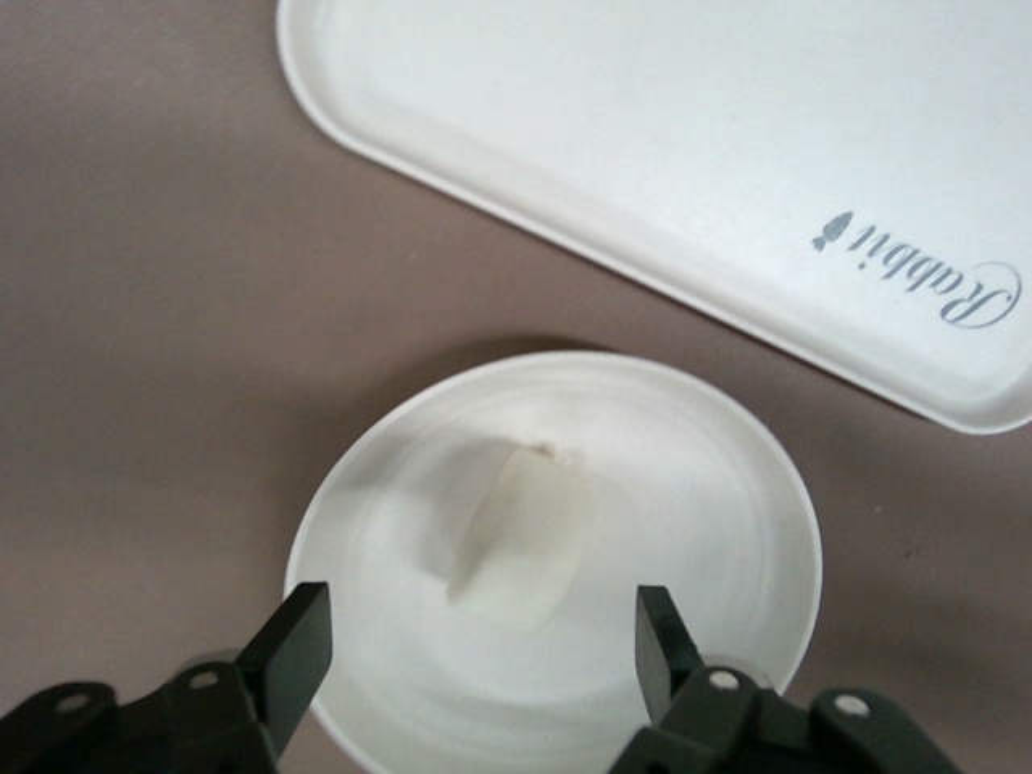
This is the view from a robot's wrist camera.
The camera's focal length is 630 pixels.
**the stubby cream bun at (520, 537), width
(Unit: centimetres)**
Probably around 4.0 cm.

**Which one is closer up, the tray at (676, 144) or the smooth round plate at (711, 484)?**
That's the tray.

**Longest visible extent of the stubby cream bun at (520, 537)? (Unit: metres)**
Approximately 0.061 m.

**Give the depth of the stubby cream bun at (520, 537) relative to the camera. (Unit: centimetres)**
Close to 20.7 cm.

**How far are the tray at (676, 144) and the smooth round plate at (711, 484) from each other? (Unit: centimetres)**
12.3 cm

